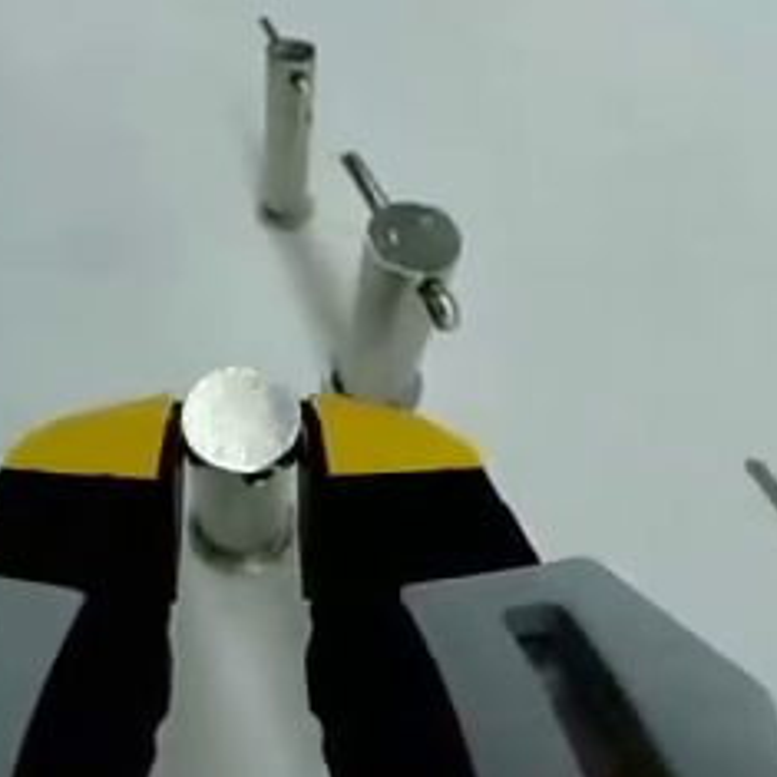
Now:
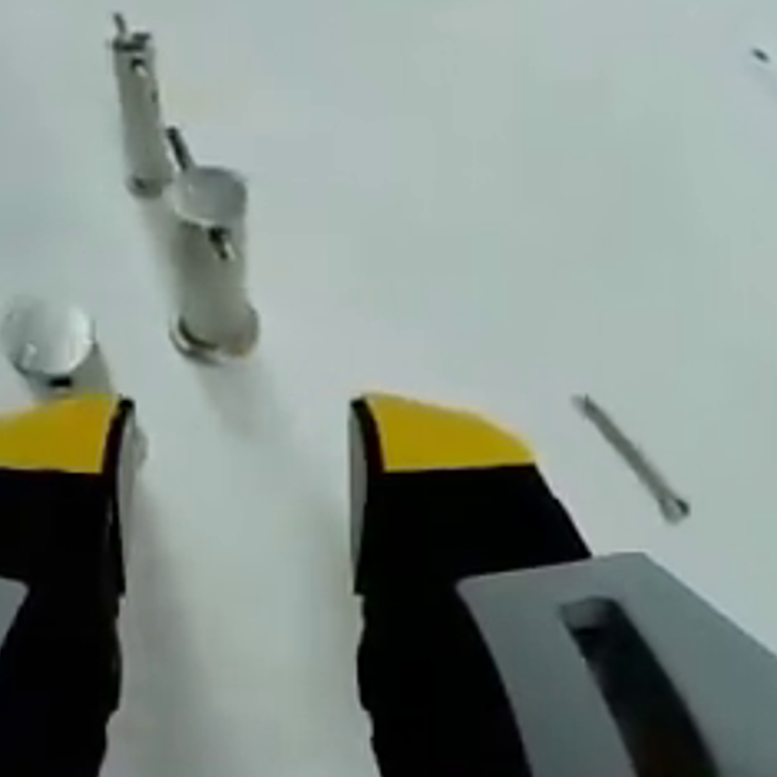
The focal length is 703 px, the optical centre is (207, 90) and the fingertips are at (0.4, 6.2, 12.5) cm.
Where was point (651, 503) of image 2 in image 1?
out of view
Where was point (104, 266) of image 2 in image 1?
[223, 301]
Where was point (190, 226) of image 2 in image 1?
[392, 276]
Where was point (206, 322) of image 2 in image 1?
[368, 380]
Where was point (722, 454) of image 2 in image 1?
out of view
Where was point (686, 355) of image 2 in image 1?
out of view
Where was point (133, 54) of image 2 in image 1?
[294, 66]
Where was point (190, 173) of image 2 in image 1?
[386, 213]
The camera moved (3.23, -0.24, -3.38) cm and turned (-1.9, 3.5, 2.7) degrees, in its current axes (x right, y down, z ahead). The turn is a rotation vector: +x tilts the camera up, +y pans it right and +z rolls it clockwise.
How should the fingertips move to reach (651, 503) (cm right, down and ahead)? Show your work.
In image 1: out of view, so can't triangulate
Estimated depth ≈ 14.6 cm
Right of the camera ≈ 12.8 cm
Down from the camera ≈ 11.9 cm
From the fingertips = (right, down, depth) − fingertips = (12.8, 11.9, 14.6) − (0.4, 6.2, 12.5) = (12.4, 5.7, 2.1) cm
Is that point where the fingertips would close? no
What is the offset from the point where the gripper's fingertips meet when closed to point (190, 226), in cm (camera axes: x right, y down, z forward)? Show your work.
In image 1: (392, 276)
Lens distortion: small
Without the rotation = (392, 276) rotated by (1.9, -3.5, -2.7) degrees = (353, 241)
Shift in x = 353 − 190 = 163 px
Pixels from centre = 353 − 207 = 146 px
Depth = (focal length × move right − pixels from centre × move ahead) ÷ shift = (703 × 3.23 − 146 × (-3.38)) ÷ 163 = (2270.69 − (-493.48)) ÷ 163 = 2764.17 ÷ 163 = 17.0 cm
Right of the camera = (x − centre x) × depth ÷ focal length = (190 − 207) × 17.0 ÷ 703 = -0.4 cm
Down from the camera = (y − centre y) × depth ÷ focal length = (226 − 90) × 17.0 ÷ 703 = 3.3 cm
From the fingertips = (right, down, depth) − fingertips = (-0.4, 3.3, 17.0) − (0.4, 6.2, 12.5) = (-0.8, -2.9, 4.5) cm
Is that point where the fingertips would close? no
